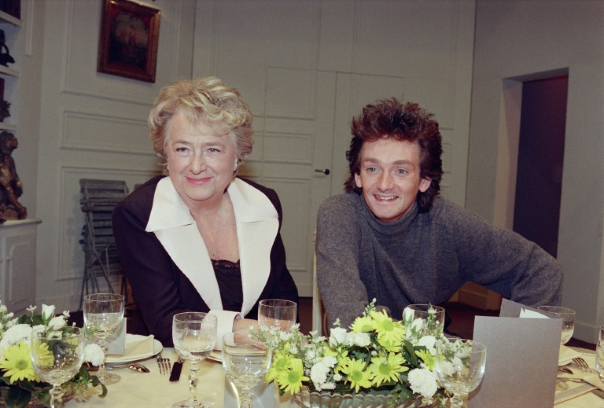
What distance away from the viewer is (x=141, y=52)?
5141 mm

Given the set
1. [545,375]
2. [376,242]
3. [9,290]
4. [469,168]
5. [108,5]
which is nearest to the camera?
[545,375]

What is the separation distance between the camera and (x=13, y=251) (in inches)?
156

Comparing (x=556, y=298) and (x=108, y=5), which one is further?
(x=108, y=5)

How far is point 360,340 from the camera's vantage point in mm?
1042

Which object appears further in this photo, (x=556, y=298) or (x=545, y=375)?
(x=556, y=298)

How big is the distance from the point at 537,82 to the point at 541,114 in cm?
41

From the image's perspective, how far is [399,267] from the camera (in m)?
2.04

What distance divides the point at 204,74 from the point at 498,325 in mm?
4706

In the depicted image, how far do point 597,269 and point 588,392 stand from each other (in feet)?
11.6

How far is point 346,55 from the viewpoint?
224 inches

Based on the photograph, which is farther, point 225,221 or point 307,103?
point 307,103

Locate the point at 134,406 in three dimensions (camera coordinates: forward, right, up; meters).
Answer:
(1.13, -0.32, -0.38)

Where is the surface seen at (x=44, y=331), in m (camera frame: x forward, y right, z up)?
(1.03, -0.44, -0.22)

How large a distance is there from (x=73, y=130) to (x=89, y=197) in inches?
23.0

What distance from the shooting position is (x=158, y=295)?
5.92 ft

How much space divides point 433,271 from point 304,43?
398 centimetres

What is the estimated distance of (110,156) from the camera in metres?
5.07

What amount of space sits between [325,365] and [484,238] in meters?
1.16

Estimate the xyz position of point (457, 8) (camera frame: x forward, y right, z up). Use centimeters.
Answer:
(582, 152, 192)

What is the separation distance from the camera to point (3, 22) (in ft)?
13.8

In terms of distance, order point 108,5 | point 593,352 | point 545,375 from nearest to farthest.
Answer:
point 545,375
point 593,352
point 108,5

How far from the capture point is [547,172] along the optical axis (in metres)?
6.44
